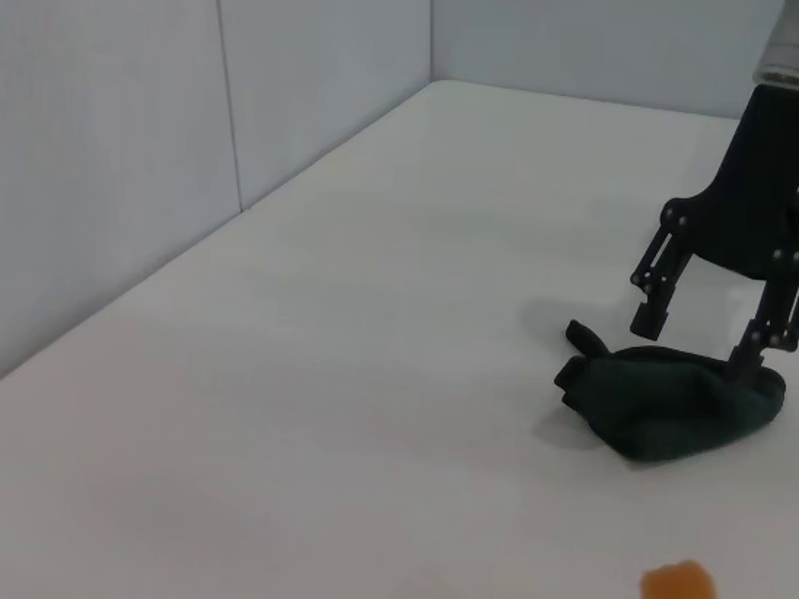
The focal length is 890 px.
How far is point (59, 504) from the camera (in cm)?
44.1
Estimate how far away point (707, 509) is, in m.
0.454
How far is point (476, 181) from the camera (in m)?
0.799
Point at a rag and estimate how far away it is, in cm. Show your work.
Position in the image: (665, 402)
Endpoints: (577, 412), (784, 389)
Size in pixels = √((784 − 577)² + (412 − 389)²) = 208 px
Actual size ≈ 12.4 cm
Depth = focal length × actual size ÷ size in pixels = 890 × 12.4 ÷ 208 = 53.1 cm
